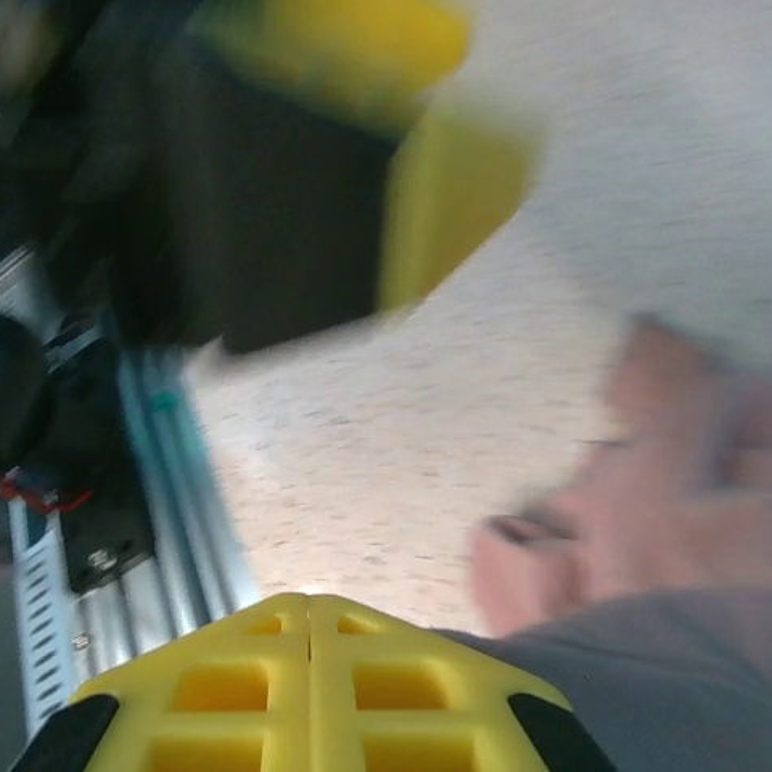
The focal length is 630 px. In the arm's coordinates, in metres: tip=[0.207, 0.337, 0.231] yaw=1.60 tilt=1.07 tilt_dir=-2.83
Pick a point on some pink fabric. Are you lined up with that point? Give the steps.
Pink fabric: pixel (608, 526)
Going straight down, the gripper lands at: (545, 716)
Error right in the picture ~ 0.043 m
Error up in the picture ~ 0.060 m
Picture right, in the arm's axes = (cos(yaw), sin(yaw)) = (cos(1.60), sin(1.60)) = (-0.029, 1.000)
Picture up, in the arm's axes = (-sin(yaw), cos(yaw)) = (-1.000, -0.029)
Move = error right * picture right + error up * picture up = 0.043 * (-0.029, 1.000) + 0.060 * (-1.000, -0.029) = (-0.061, 0.041) m
Goal = tip + move = (0.207, 0.337) + (-0.061, 0.041) = (0.146, 0.378) m
Distance to move = sqrt((-0.061)**2 + 0.041**2) = 0.073 m
Lined up (within 0.02 m)? 0.073 >= 0.02, so no
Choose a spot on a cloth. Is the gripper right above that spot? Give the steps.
Cloth: pixel (623, 558)
Going straight down, the gripper lands at: (545, 716)
Error right in the picture ~ 0.044 m
Error up in the picture ~ 0.047 m
Picture right, in the arm's axes = (cos(yaw), sin(yaw)) = (cos(1.60), sin(1.60)) = (-0.029, 1.000)
Picture up, in the arm's axes = (-sin(yaw), cos(yaw)) = (-1.000, -0.029)
Move = error right * picture right + error up * picture up = 0.044 * (-0.029, 1.000) + 0.047 * (-1.000, -0.029) = (-0.048, 0.043) m
Goal = tip + move = (0.207, 0.337) + (-0.048, 0.043) = (0.159, 0.380) m
Distance to move = sqrt((-0.048)**2 + 0.043**2) = 0.064 m
Lined up (within 0.02 m)? 0.064 >= 0.02, so no
